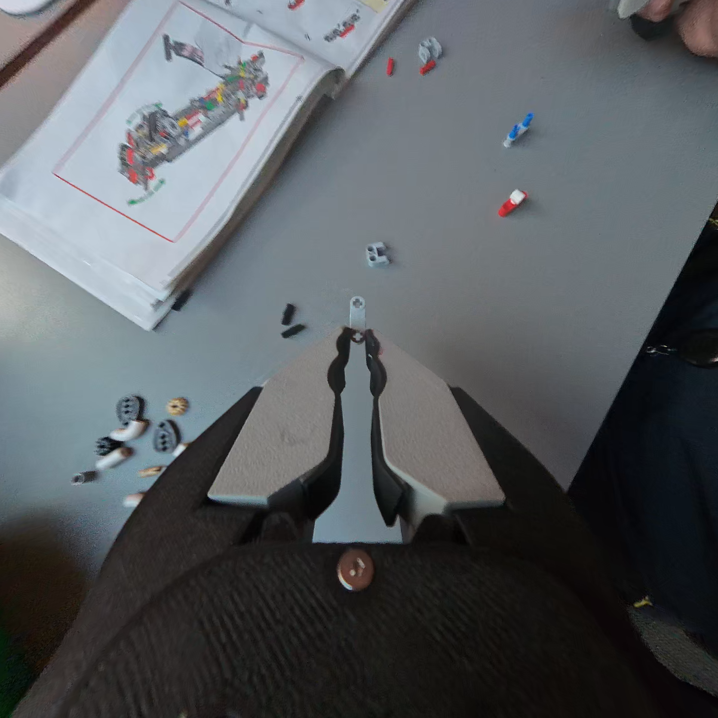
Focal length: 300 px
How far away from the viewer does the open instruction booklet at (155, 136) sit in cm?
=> Around 25.1 cm.
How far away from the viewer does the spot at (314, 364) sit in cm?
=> Estimated at 10.6 cm.
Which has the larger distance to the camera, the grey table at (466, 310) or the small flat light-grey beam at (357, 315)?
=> My answer is the grey table.
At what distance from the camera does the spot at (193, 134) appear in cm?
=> Looks like 25.0 cm.
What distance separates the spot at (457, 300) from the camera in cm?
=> Close to 22.8 cm.
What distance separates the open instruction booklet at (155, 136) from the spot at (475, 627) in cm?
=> I get 35.8 cm.
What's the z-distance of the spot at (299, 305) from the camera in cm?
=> Roughly 23.0 cm from the viewpoint.
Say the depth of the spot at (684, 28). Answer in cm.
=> 24.6 cm or so.
